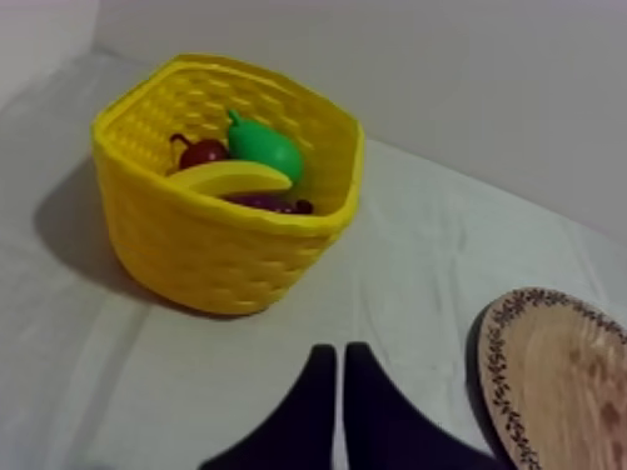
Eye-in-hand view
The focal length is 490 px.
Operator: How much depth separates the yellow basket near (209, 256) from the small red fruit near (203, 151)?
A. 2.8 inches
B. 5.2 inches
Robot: B
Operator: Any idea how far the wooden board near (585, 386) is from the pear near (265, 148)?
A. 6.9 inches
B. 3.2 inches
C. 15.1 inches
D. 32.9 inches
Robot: C
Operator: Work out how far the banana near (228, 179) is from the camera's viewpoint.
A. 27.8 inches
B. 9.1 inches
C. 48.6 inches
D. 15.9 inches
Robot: D
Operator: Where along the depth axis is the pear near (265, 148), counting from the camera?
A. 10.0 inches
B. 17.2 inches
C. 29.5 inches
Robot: B
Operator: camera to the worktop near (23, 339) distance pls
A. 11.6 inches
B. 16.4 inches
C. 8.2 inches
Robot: A
